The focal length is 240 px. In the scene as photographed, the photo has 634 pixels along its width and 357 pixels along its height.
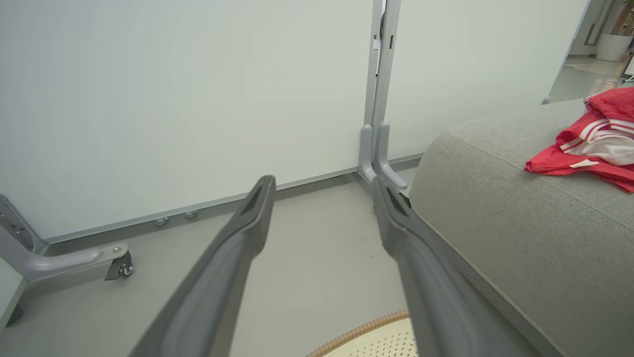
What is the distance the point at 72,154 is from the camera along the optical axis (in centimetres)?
52.1

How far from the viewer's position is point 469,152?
47.7cm

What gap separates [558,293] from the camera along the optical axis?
34.4cm

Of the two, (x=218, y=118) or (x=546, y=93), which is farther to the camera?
(x=546, y=93)

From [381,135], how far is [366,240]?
1.165 feet

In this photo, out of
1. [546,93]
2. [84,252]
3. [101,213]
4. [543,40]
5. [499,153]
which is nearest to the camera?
[499,153]

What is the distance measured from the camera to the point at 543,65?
39.10 inches

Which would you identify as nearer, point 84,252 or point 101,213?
point 84,252

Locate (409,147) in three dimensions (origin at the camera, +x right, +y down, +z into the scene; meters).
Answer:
(0.353, -0.088, 0.926)

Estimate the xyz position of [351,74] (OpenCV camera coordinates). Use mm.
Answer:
(97, -274, 689)

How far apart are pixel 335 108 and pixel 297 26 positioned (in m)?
0.243

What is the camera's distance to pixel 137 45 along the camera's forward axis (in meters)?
0.475

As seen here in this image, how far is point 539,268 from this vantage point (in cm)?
36.6

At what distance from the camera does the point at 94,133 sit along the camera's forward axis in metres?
0.519

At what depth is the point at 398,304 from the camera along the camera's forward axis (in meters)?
0.535

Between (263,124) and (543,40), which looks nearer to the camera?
(263,124)

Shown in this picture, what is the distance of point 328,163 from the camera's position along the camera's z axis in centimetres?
81.6

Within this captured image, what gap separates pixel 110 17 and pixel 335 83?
51.3 cm

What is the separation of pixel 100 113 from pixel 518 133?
0.867m

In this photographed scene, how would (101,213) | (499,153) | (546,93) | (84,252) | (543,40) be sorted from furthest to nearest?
(546,93), (543,40), (101,213), (84,252), (499,153)

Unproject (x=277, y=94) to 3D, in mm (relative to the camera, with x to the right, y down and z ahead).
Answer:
(-106, -200, 635)

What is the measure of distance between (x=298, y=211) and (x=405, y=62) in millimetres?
574

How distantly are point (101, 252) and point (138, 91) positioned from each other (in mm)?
393
